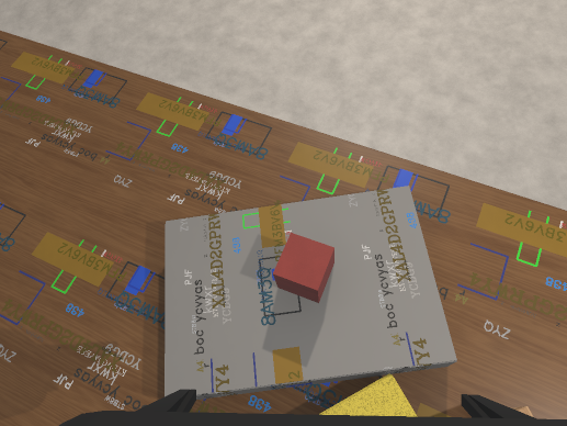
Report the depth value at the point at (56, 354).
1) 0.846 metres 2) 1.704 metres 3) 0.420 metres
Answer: 3
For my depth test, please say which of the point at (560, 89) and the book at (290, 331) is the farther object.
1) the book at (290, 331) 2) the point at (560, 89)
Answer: 2
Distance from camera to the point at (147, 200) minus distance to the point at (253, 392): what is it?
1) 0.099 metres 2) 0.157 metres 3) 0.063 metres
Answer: 1
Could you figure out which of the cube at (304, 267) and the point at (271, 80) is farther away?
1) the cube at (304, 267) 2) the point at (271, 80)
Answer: 2
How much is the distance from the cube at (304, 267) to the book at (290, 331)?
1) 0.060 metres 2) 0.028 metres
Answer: 1
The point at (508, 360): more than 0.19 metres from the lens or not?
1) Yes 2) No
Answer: 1
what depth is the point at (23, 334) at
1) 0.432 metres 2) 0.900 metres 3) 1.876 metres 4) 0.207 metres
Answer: 1
